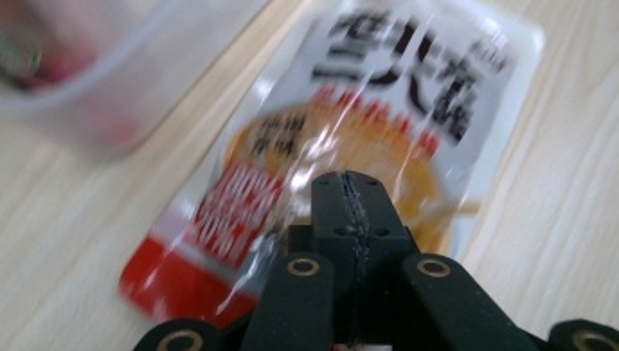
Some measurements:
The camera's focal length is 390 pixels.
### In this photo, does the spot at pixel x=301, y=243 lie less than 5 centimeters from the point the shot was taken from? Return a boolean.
false

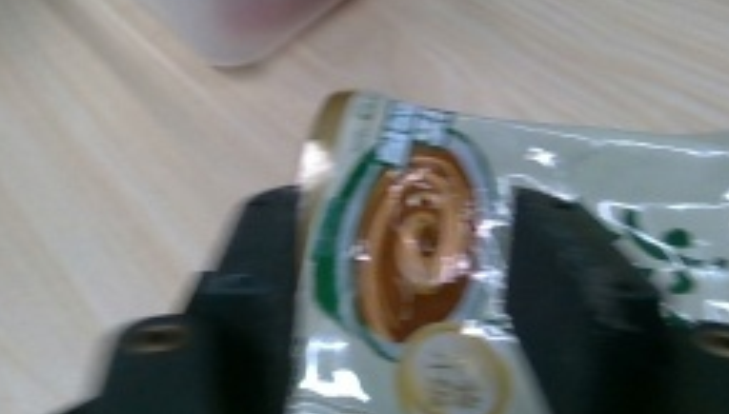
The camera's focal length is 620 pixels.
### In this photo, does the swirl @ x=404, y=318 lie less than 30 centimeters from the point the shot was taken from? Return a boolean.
true

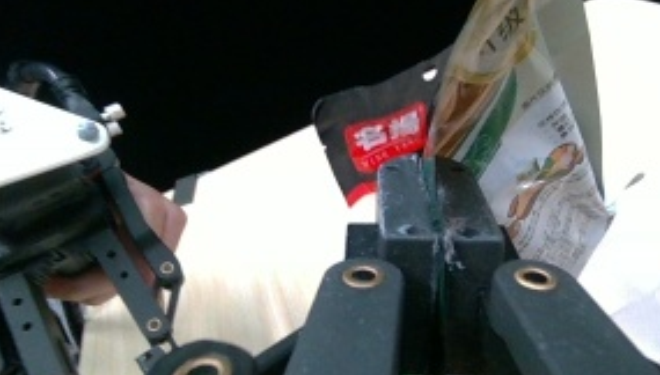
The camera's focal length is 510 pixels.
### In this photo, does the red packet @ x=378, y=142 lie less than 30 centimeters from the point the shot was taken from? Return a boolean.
true

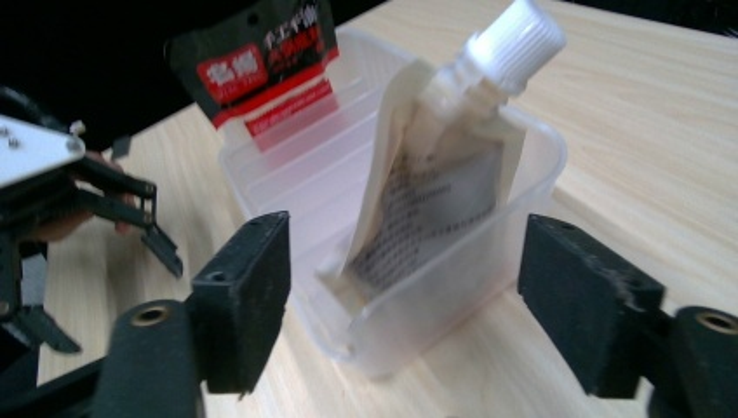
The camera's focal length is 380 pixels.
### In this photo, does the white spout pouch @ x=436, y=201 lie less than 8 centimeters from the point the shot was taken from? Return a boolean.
false

